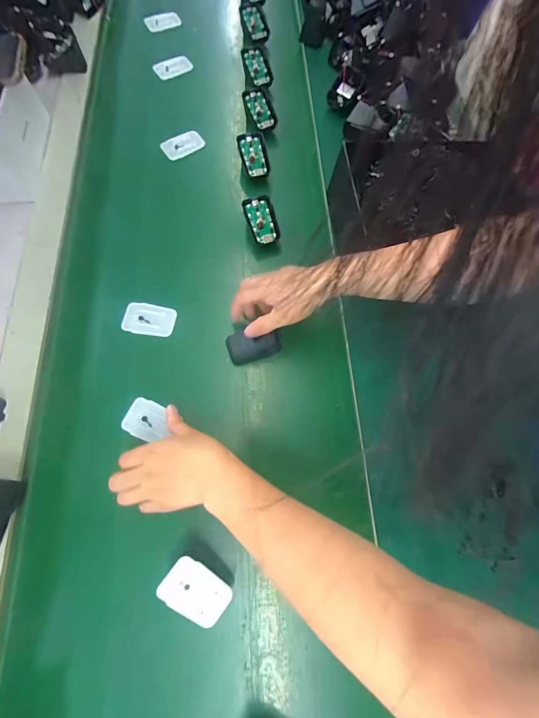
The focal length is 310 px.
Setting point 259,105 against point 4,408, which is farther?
point 259,105

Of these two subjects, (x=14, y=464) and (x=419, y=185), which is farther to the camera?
(x=419, y=185)

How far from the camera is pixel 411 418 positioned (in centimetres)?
45.0

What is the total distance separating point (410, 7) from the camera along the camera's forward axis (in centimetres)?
58.8

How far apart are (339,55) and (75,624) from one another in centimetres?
99.4

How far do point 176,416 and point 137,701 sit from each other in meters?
0.322

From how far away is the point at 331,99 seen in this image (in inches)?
21.72

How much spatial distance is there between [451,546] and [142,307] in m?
0.486

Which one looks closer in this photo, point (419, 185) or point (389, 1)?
point (419, 185)

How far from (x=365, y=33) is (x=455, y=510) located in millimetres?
808

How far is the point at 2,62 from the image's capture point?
0.452m

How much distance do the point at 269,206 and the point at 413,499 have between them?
1.490 ft

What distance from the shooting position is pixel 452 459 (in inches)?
16.33

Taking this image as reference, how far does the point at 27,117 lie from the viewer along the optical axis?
0.499 meters

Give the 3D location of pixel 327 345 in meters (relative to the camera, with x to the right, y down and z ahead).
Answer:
(0.091, -0.021, 0.488)

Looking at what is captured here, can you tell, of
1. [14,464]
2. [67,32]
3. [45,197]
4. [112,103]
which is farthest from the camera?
[112,103]

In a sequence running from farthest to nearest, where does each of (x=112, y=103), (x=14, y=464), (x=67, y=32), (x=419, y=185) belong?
(x=112, y=103), (x=67, y=32), (x=419, y=185), (x=14, y=464)

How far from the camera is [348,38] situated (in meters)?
0.580

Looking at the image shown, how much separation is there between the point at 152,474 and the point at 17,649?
0.272 meters

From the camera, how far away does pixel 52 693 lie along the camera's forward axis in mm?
342

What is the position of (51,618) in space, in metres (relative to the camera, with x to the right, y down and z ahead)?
(-0.265, 0.316, 0.381)

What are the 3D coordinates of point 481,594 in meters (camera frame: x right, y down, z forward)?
(0.217, 0.241, 0.320)

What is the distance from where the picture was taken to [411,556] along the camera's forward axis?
14.32 inches
